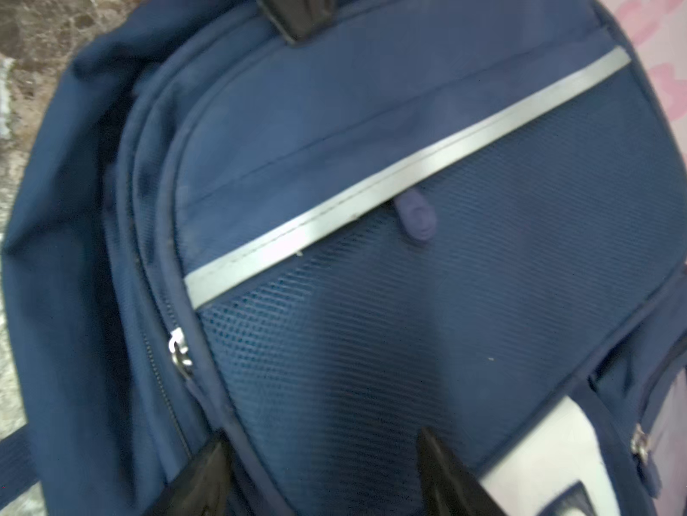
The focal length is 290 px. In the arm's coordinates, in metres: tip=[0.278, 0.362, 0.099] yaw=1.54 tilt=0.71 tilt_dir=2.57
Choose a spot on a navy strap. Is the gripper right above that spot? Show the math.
Navy strap: at (0, 474)
Spot straight below the gripper: (318, 423)
Error right in the image ~ -0.112 m
Error up in the image ~ -0.033 m
Image right, in the arm's axes = (cos(yaw), sin(yaw)) = (cos(1.54), sin(1.54)) = (0.031, 1.000)
Image up, in the arm's axes = (-sin(yaw), cos(yaw)) = (-1.000, 0.031)
Move = error right * image right + error up * image up = -0.112 * (0.031, 1.000) + (-0.033) * (-1.000, 0.031) = (0.030, -0.113) m
Goal = tip + move = (0.278, 0.362) + (0.030, -0.113) = (0.308, 0.249) m
Distance to move = sqrt(0.030**2 + (-0.113)**2) = 0.117 m
Lined up (within 0.02 m)? 0.117 >= 0.02, so no
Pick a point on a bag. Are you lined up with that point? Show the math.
Bag: at (343, 239)
Spot straight below the gripper: (318, 423)
Error right in the image ~ 0.004 m
Error up in the image ~ 0.055 m
Image right, in the arm's axes = (cos(yaw), sin(yaw)) = (cos(1.54), sin(1.54)) = (0.031, 1.000)
Image up, in the arm's axes = (-sin(yaw), cos(yaw)) = (-1.000, 0.031)
Move = error right * image right + error up * image up = 0.004 * (0.031, 1.000) + 0.055 * (-1.000, 0.031) = (-0.055, 0.006) m
Goal = tip + move = (0.278, 0.362) + (-0.055, 0.006) = (0.223, 0.368) m
Distance to move = sqrt((-0.055)**2 + 0.006**2) = 0.055 m
Lined up (within 0.02 m)? 0.055 >= 0.02, so no
